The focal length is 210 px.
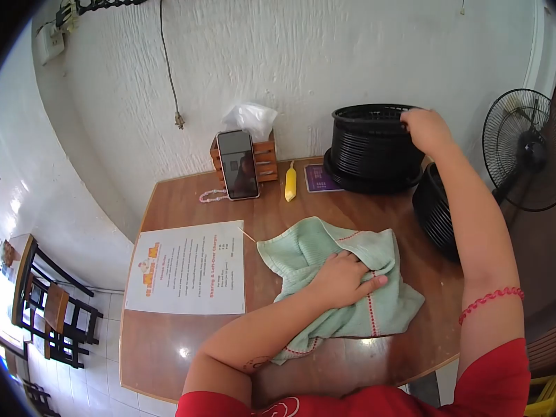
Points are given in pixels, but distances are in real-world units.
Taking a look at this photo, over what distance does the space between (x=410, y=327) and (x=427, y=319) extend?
4.2 cm

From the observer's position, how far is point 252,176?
0.483 metres

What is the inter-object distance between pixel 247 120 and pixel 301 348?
0.430m

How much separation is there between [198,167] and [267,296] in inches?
16.75

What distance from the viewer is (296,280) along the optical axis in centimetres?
33.6

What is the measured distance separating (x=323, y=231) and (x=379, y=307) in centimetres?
19.6

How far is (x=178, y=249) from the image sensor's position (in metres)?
0.442

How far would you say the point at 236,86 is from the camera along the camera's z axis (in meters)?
0.426

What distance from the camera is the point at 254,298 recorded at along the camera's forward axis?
1.185ft

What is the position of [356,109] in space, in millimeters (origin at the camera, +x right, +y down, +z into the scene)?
(174, -226, 421)

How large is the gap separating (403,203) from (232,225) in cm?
41.5

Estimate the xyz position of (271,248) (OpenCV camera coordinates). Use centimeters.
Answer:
(-1.2, 7.8, 41.2)

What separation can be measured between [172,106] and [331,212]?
1.491 feet

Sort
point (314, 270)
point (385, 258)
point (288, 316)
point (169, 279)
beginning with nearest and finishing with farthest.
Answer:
1. point (288, 316)
2. point (385, 258)
3. point (314, 270)
4. point (169, 279)

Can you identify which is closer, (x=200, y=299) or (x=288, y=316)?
(x=288, y=316)

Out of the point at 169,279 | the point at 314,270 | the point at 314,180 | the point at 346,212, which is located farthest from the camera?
the point at 314,180

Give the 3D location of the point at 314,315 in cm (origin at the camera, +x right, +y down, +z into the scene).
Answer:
(5.1, 15.5, 27.9)

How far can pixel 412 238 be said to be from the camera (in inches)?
15.30

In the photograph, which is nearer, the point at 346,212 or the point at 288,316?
the point at 288,316

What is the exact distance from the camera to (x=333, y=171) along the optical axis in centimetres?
49.2

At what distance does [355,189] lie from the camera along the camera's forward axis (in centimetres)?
49.9

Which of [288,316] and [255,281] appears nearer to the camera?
[288,316]

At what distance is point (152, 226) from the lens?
49.1 centimetres
